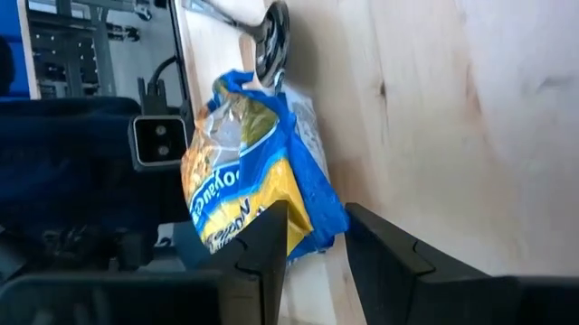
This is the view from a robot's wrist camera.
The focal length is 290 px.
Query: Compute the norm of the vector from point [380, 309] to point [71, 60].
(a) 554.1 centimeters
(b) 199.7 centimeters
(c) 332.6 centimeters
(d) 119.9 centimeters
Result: c
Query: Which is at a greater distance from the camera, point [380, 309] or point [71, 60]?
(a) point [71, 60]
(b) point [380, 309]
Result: a
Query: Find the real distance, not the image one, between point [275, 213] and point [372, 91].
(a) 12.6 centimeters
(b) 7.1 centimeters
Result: b
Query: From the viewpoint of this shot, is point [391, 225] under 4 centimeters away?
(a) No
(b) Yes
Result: a
